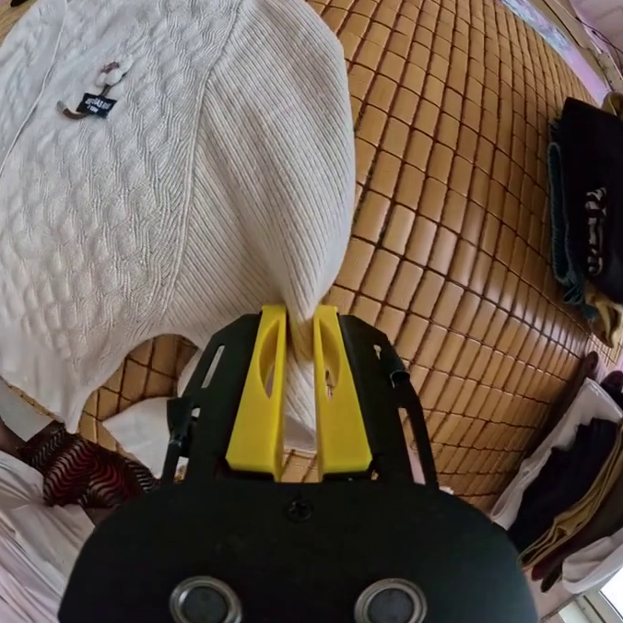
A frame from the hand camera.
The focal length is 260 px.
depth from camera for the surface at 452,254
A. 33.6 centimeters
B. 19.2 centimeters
B
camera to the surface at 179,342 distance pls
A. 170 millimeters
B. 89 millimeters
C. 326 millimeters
A
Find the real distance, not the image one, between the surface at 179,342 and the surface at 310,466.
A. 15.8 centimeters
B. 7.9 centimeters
A
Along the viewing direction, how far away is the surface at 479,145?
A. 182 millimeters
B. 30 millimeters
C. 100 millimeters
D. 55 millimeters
A
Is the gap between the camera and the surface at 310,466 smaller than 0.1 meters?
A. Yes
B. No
B
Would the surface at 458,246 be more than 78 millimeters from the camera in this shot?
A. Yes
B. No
A
